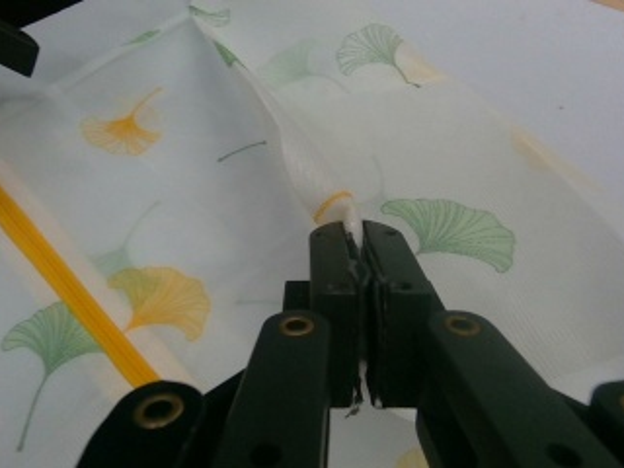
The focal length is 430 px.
Operator: in the picture how much farther away point <16, 90> is than point <572, 205>
Write numbers in words.
Robot: Seven centimetres.
Operator: Tell me the distance between point <517, 240> and point <572, 205>. Write numbers in words.
Robot: Four centimetres.
Operator: Not the pixel distance, the real one: how far is point <262, 281> from point <16, 90>? Write numbers in words.
Robot: Twenty-three centimetres.
Operator: does point <517, 240> exceed 10 centimetres in distance from the camera
Robot: Yes.
Operator: From this vantage point, how far off is point <578, 180>? Write numbers in words.
Robot: Twenty-two centimetres.
